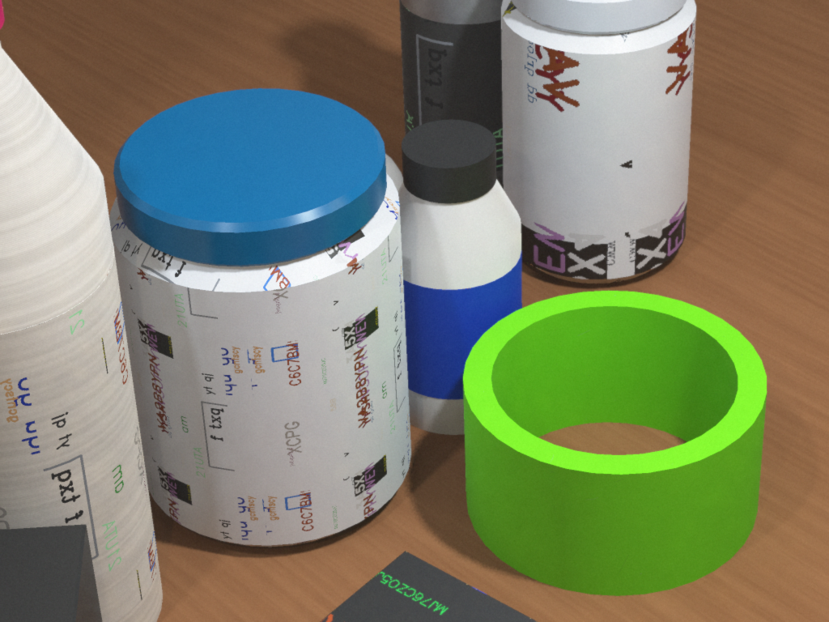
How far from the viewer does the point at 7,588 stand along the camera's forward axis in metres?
0.556

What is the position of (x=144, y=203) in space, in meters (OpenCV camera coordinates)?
(-0.077, -0.031, 0.601)

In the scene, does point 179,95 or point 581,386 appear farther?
point 179,95

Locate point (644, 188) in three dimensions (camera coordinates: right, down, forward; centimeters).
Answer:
(8.2, -4.4, 74.6)

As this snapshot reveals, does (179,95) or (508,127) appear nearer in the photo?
(508,127)

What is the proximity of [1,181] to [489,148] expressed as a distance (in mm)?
185

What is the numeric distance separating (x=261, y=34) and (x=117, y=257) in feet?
1.113

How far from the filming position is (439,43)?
78.0 centimetres

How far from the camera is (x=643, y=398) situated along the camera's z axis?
2.288 feet

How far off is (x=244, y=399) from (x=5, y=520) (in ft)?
0.268

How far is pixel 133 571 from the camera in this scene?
0.613 metres

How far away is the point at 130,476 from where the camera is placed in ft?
1.964

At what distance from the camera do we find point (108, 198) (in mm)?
833

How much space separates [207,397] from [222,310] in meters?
0.034

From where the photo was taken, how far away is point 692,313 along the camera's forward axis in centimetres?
67.3

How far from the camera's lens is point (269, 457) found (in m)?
0.632

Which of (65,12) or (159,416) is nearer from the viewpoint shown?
(159,416)
